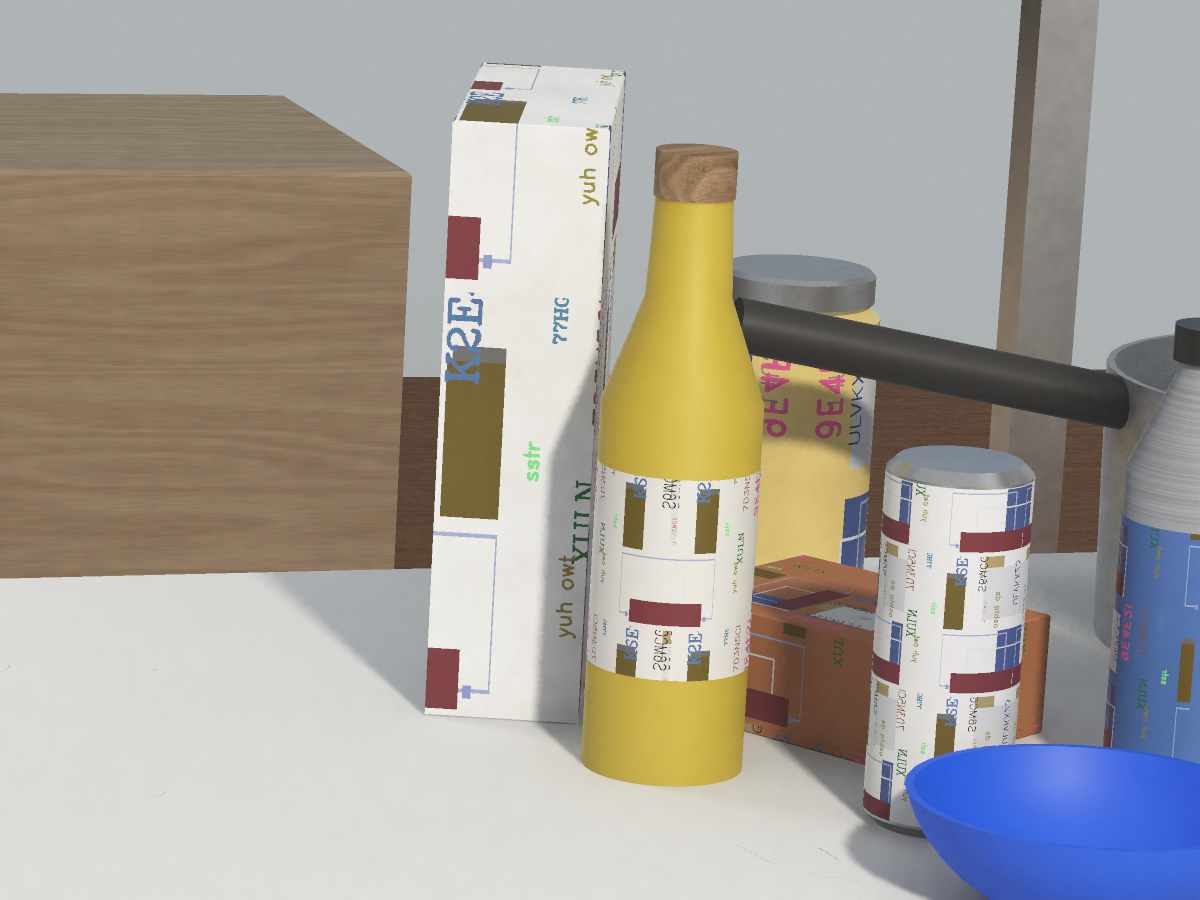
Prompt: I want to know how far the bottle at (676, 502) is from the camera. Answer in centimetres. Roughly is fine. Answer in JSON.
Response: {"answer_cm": 171}

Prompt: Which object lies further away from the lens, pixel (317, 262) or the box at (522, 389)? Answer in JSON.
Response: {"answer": "pixel (317, 262)"}

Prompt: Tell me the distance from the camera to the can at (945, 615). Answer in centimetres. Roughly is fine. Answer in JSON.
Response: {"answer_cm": 167}

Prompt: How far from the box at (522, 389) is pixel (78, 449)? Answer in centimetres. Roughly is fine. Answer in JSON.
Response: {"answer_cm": 270}

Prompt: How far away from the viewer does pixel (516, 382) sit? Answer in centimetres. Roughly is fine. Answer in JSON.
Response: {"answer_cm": 178}

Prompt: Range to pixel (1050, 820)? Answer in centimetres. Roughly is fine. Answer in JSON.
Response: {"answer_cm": 167}

